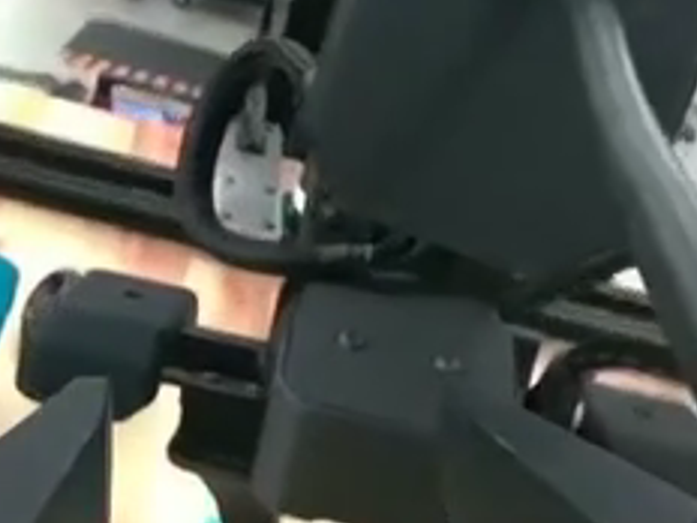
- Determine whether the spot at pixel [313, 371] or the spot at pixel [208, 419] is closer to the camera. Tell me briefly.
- Closer: the spot at pixel [313, 371]
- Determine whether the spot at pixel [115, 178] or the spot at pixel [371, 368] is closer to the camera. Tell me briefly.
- Closer: the spot at pixel [371, 368]
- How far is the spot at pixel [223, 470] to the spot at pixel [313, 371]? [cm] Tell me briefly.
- roughly 6.0 cm
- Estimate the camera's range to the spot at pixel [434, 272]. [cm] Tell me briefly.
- Depth: 23.8 cm.
